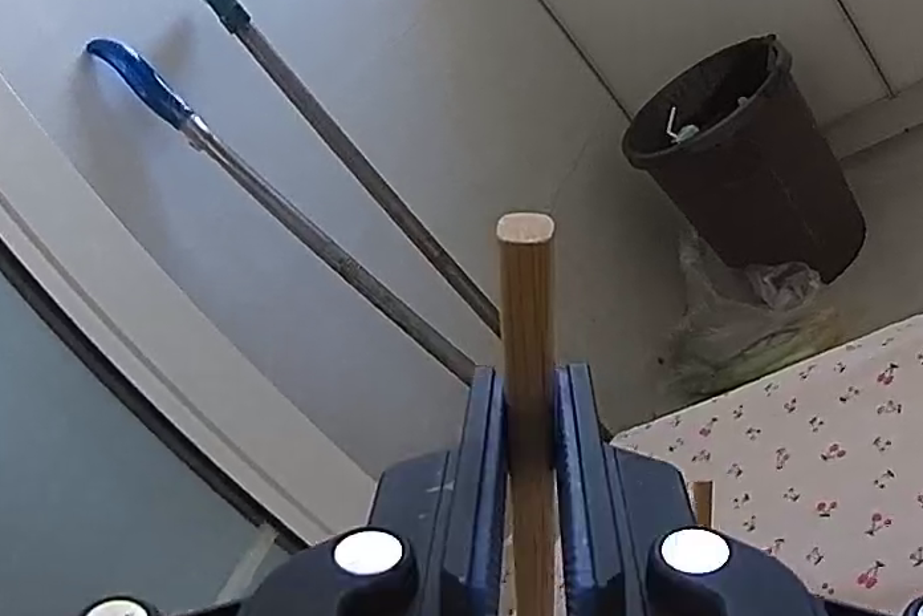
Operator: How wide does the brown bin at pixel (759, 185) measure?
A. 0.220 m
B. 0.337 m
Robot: A
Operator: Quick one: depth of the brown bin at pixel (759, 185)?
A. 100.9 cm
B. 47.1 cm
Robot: A
